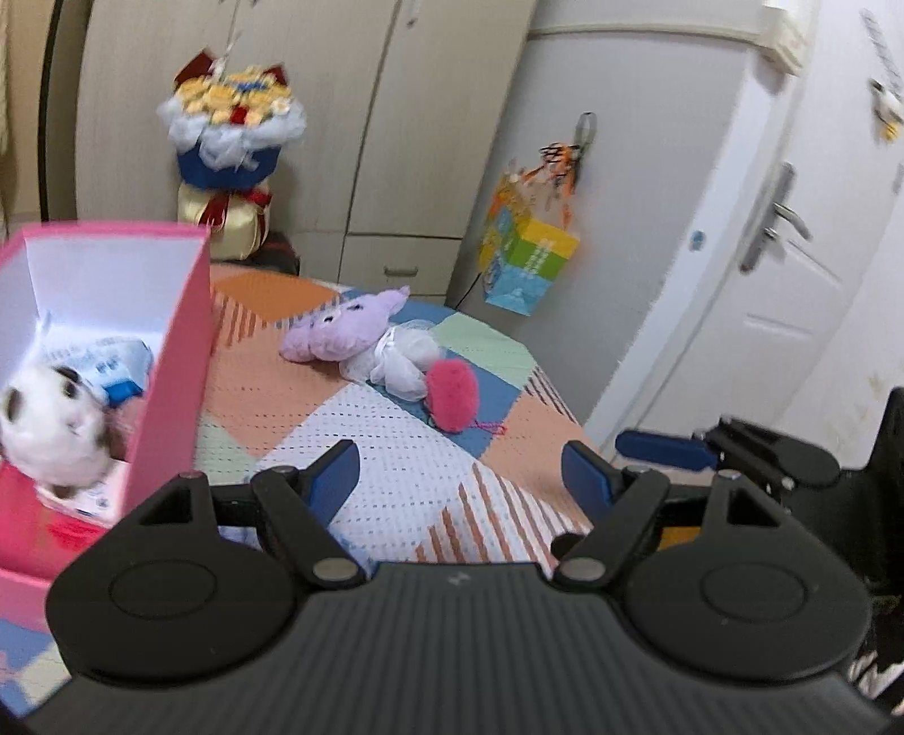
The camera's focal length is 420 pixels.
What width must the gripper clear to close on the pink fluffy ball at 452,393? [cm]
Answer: 4.4 cm
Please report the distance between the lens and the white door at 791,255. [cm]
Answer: 67.1 cm
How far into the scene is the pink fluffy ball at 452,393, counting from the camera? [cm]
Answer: 34.1 cm
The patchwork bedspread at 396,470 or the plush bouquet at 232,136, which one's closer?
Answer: The patchwork bedspread
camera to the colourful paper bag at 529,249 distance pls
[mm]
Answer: 759 mm
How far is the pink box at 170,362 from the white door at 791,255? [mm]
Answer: 1012 mm
